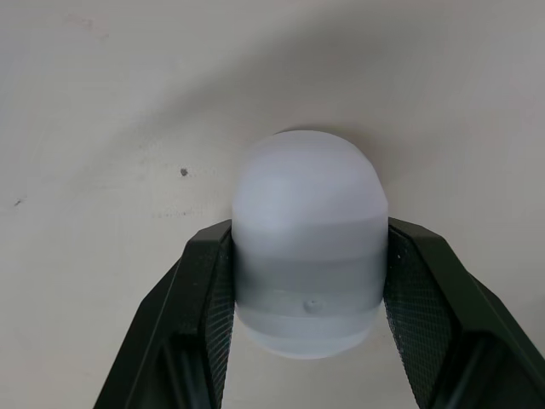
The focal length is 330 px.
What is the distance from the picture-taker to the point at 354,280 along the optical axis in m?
0.078

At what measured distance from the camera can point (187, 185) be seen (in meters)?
0.104

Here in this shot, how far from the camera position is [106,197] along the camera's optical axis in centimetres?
10.6

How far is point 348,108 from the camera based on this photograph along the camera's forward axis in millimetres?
93

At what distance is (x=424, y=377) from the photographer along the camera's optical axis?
68 mm

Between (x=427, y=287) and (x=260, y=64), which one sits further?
(x=260, y=64)

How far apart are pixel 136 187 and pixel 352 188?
2.65 inches

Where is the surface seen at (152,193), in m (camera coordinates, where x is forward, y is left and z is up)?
(0.105, 0.039, 0.004)

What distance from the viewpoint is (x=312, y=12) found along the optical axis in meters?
0.086

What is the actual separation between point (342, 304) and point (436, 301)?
0.075 ft

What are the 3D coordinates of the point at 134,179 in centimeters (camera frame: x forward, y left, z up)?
(10.4, 4.4, 0.8)

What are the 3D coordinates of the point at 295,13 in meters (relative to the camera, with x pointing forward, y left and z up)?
(0.087, -0.005, 0.050)

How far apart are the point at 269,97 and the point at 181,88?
0.083 ft

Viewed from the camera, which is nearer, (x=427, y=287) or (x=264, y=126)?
(x=427, y=287)

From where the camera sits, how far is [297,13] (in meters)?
0.087

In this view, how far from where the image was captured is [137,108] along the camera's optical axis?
97 mm

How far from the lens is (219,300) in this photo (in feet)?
0.228
